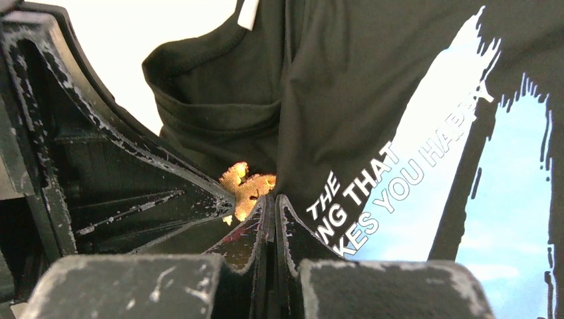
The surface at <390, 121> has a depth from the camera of 16.3 centimetres.
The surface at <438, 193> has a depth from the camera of 15.7 centimetres.
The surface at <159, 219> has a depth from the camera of 14.5 centimetres.
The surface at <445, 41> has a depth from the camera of 16.3 centimetres.
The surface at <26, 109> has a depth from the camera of 9.1 centimetres.
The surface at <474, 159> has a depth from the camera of 15.5 centimetres.
